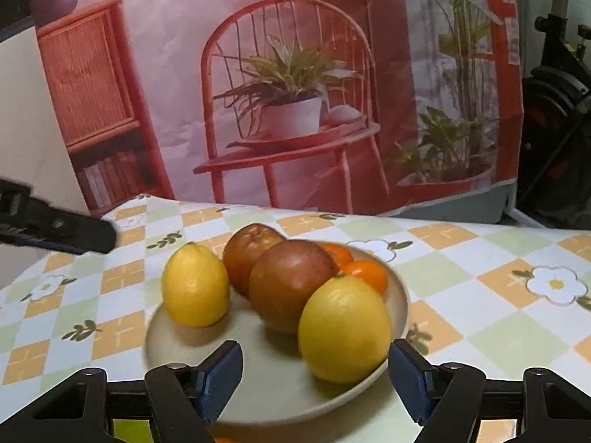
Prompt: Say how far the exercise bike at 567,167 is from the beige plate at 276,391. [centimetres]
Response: 120.2 cm

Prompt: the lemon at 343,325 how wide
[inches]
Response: 2.3 in

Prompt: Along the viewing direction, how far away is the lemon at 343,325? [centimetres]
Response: 21.8 cm

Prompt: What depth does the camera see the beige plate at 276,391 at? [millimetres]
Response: 243 mm

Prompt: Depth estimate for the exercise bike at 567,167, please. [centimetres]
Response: 103.4 cm

